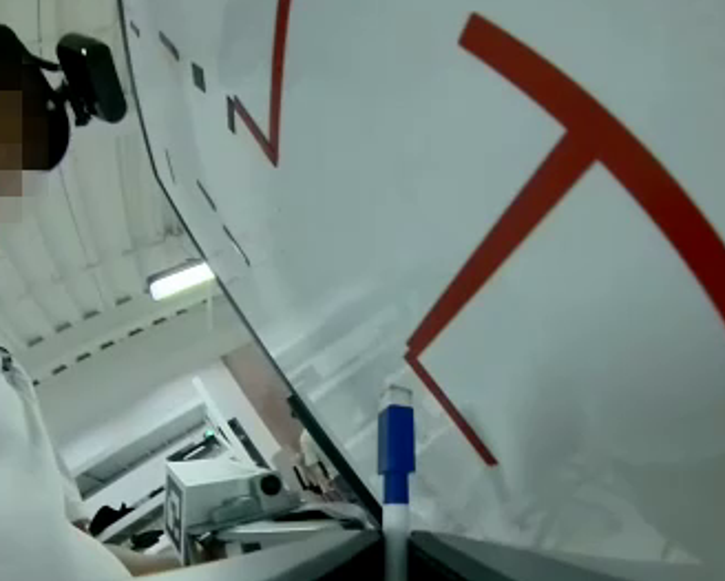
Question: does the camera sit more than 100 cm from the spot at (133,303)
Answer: yes

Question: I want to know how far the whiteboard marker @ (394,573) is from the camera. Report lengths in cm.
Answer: 8.9 cm.

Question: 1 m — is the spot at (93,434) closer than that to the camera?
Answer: no

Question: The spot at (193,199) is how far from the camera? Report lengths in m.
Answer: The depth is 0.475 m.

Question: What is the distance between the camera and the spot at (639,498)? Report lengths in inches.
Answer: Estimated at 3.3 in.

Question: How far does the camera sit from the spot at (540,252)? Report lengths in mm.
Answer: 94 mm from the camera.

